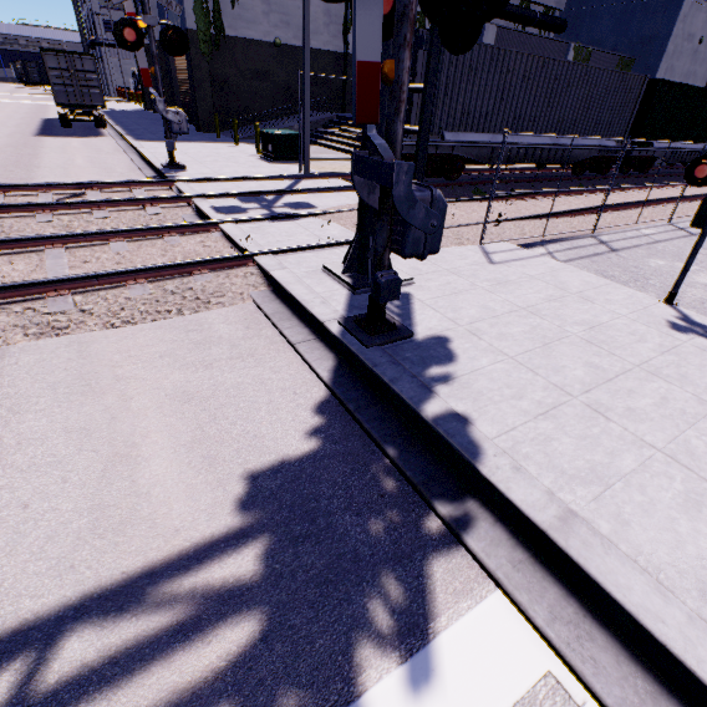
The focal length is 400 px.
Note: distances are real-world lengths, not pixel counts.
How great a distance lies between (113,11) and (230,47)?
178 ft

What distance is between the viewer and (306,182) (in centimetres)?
1285

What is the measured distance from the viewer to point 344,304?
5484 millimetres

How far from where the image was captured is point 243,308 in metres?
5.79

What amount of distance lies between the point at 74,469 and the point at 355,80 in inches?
155

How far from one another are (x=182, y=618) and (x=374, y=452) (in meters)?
1.81

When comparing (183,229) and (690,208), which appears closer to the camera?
(183,229)

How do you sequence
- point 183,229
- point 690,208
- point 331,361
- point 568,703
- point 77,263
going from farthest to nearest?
point 690,208 → point 183,229 → point 77,263 → point 331,361 → point 568,703

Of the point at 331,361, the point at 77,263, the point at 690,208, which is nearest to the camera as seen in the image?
the point at 331,361

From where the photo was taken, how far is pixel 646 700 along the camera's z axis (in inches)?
83.1

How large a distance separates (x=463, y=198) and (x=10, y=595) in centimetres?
1200

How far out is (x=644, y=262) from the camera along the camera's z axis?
28.4ft

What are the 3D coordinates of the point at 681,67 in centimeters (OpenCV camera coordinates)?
(2546, -2216, 2977)

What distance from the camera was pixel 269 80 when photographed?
81.8 feet

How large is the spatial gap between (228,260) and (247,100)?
2368 cm

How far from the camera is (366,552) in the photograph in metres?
2.80

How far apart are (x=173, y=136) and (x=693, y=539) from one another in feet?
52.6

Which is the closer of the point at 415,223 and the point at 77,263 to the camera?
the point at 415,223

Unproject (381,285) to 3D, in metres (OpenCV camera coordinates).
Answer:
(0.31, -0.74, 4.30)

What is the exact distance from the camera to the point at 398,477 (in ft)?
11.0

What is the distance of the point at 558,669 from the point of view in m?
2.27

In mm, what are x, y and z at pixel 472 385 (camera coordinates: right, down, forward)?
(1231, 324, 4072)

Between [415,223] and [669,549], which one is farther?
[415,223]
